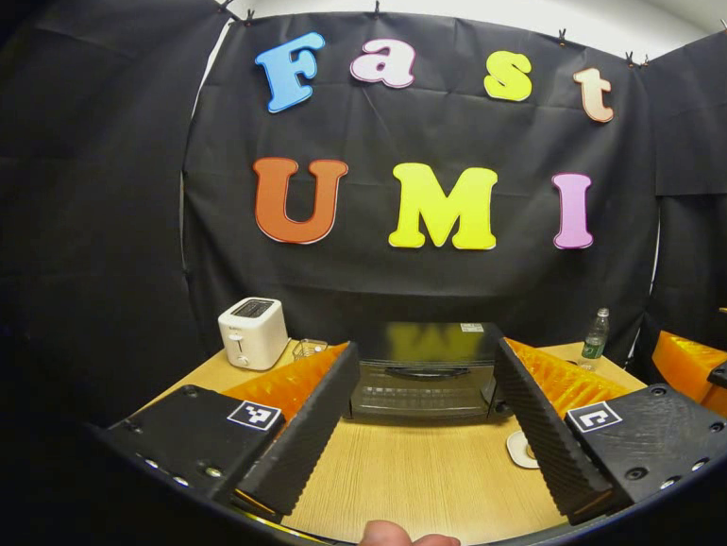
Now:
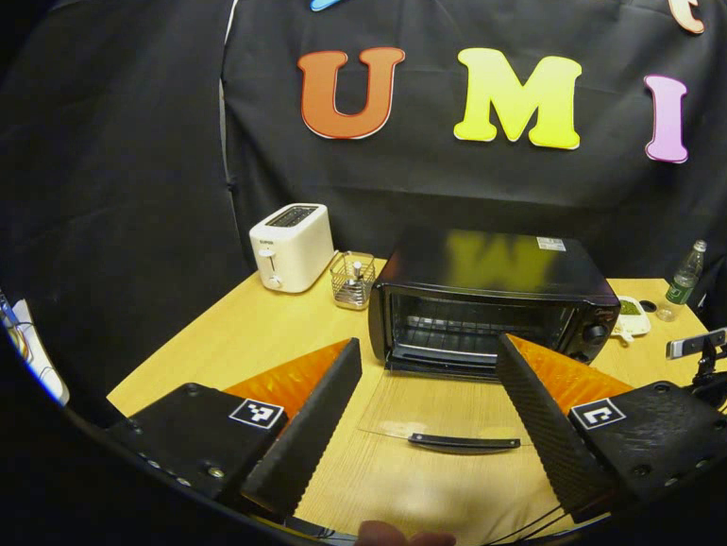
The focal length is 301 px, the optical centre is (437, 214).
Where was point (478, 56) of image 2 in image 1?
[409, 171]
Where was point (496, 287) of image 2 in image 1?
[436, 360]
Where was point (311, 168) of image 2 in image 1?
[264, 266]
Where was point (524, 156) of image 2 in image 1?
[449, 258]
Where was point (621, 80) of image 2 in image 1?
[533, 181]
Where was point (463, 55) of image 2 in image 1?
[397, 170]
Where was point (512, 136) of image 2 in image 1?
[438, 242]
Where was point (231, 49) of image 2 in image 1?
[193, 139]
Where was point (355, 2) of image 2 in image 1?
[307, 108]
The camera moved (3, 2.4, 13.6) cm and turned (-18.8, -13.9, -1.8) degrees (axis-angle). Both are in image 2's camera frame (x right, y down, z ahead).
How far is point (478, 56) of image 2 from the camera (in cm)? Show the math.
Match in image 1: (409, 171)
Lens distortion: too large to triangulate
Depth by eye ~ 68.5 cm
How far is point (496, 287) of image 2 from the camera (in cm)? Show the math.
Match in image 1: (436, 360)
Lens distortion: too large to triangulate
Depth by eye ~ 34.2 cm
